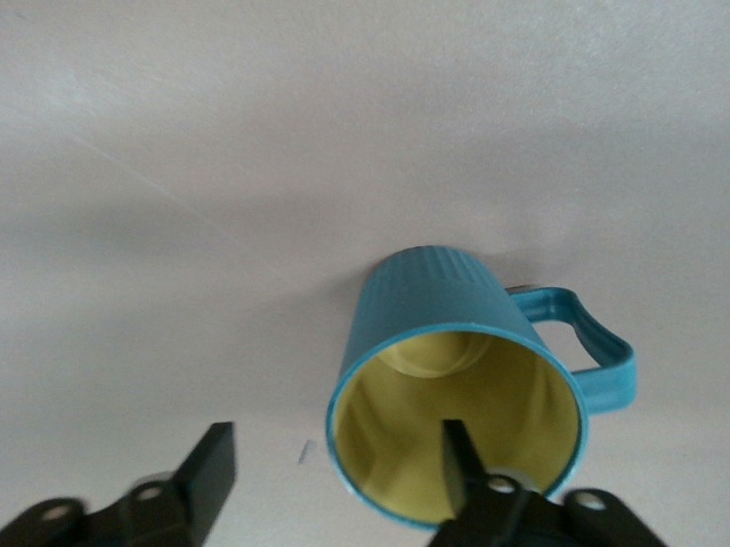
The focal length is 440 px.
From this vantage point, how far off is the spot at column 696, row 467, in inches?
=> Roughly 10.1 in from the viewpoint.
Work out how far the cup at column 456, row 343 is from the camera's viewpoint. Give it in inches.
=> The camera is 8.8 in from the cup at column 456, row 343.
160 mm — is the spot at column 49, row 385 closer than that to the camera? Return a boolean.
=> false
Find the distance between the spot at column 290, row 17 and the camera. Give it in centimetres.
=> Somewhere near 19.1 cm.
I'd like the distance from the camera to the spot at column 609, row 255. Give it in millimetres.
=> The camera is 218 mm from the spot at column 609, row 255.
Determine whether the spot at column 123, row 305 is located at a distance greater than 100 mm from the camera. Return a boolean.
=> true
